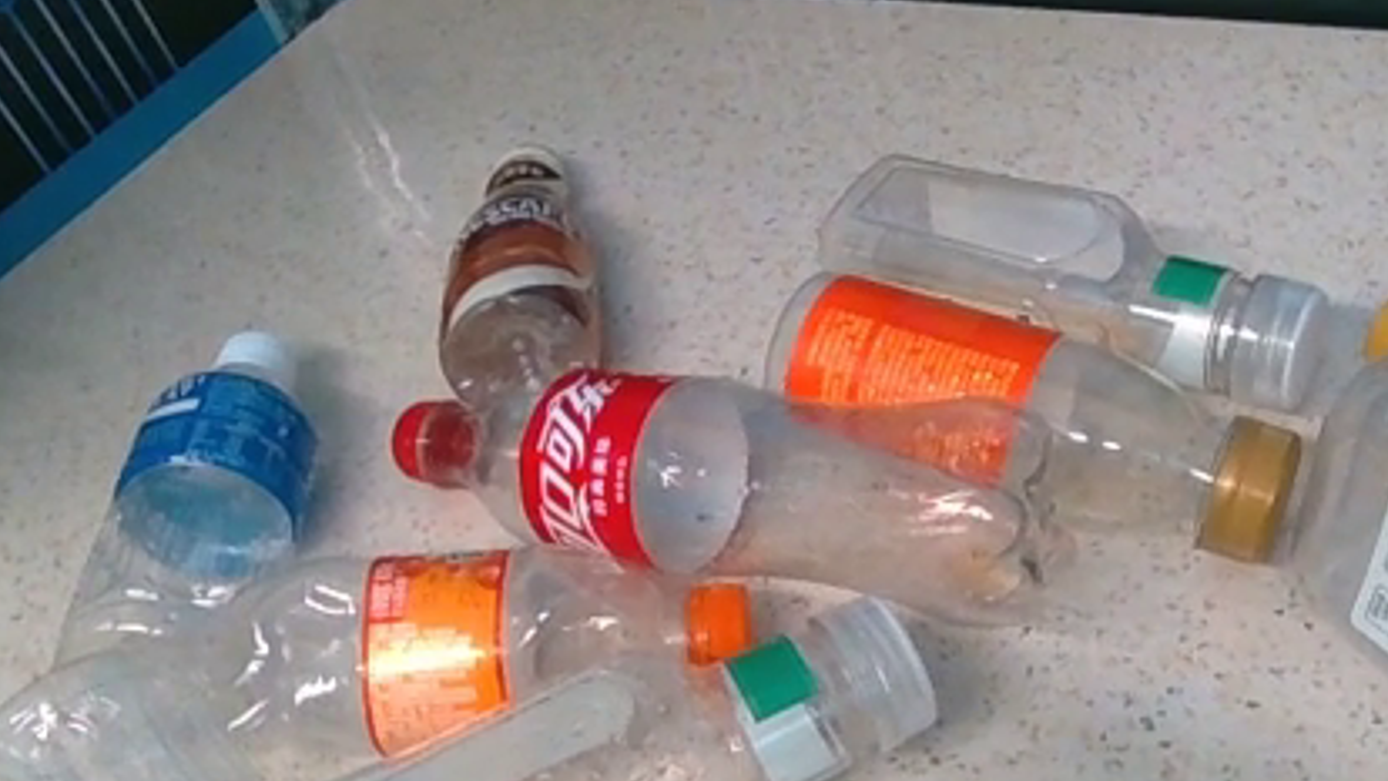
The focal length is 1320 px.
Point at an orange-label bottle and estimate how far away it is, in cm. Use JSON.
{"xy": [430, 611], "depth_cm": 37.4}
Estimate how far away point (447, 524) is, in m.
0.476
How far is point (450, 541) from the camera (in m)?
0.470
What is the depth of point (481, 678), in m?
0.368
